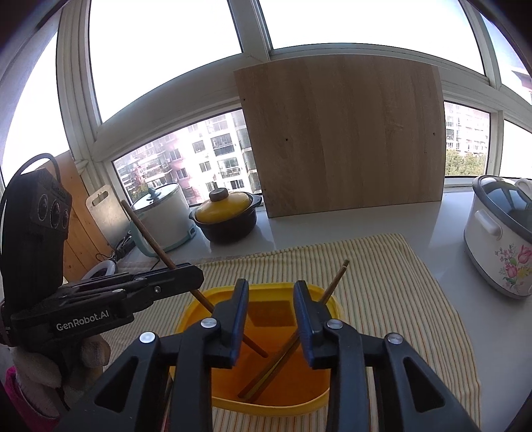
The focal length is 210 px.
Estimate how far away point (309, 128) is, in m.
0.428
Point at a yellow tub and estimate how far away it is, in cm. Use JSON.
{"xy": [300, 389], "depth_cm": 20.0}
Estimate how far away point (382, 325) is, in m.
0.242
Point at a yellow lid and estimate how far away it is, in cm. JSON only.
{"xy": [224, 206], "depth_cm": 47.8}
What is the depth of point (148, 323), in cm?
33.2
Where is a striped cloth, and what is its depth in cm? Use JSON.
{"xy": [386, 291], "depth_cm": 28.7}
